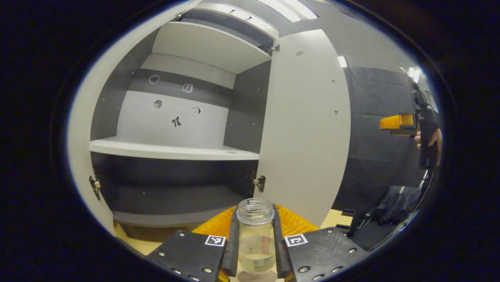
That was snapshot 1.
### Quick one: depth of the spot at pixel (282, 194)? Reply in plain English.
I'd estimate 315 mm.

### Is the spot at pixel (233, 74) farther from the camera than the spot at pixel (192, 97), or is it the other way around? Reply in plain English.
The spot at pixel (233, 74) is the more distant one.

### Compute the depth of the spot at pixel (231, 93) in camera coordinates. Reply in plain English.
About 585 mm.

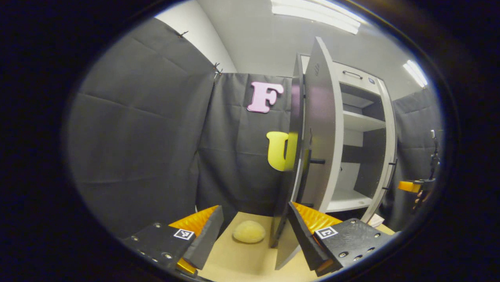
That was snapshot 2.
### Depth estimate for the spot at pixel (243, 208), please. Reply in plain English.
Roughly 864 mm.

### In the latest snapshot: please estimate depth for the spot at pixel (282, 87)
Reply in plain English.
The depth is 983 mm.

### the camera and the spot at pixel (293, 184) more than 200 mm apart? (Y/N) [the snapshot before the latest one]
Y.

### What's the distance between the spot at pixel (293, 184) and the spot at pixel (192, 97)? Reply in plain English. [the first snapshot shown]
About 537 mm.

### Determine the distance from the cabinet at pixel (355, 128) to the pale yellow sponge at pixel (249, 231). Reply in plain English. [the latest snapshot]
I'd say 922 mm.

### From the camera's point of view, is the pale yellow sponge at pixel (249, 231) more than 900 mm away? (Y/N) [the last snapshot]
N.

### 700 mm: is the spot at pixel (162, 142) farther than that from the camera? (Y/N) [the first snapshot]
N.

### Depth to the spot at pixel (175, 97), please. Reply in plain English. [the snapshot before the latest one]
Roughly 435 mm from the viewpoint.

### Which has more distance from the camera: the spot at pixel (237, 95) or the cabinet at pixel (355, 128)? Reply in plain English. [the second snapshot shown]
It would be the spot at pixel (237, 95).

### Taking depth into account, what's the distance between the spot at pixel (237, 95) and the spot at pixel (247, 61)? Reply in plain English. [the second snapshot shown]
roughly 1716 mm

